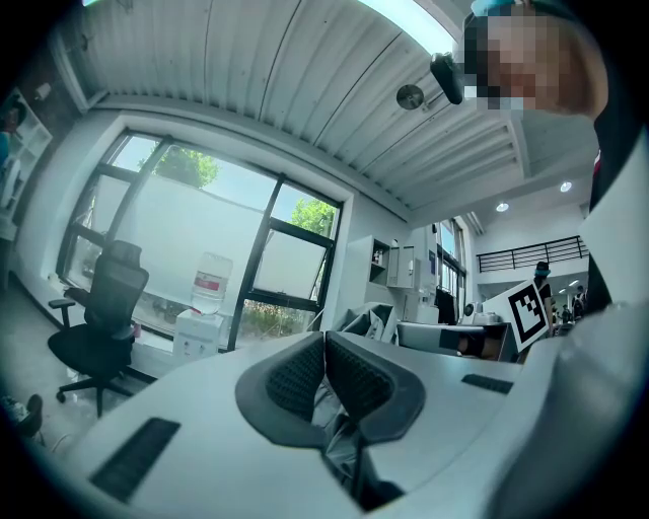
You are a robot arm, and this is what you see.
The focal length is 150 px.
Query: How far are the spot at pixel (226,200) and the spot at pixel (302,328) from each other in metres? No need to be exact.
Result: 2.0 m
Query: The spot at pixel (212,240) — depth in metres? No need to be exact.
Result: 1.5 m
Query: How far away from the viewer does the spot at pixel (226,200) sit in metres? No need to be exact.
Result: 1.7 m
Query: What depth would a depth sensor at the camera report for the spot at pixel (302,328) in metres? No need to be exact.
Result: 2.0 m
